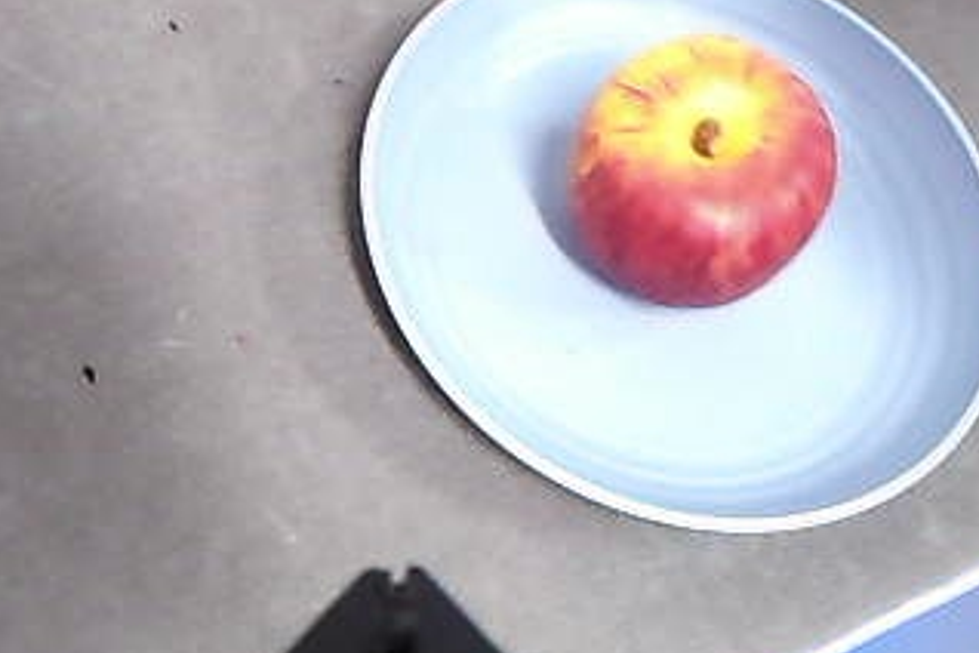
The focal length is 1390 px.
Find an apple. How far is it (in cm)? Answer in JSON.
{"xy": [700, 183], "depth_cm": 38.1}
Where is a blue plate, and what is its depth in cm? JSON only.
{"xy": [783, 408], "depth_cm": 40.7}
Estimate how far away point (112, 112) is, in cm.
42.0
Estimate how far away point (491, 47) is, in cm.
43.8
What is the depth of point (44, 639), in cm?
35.2
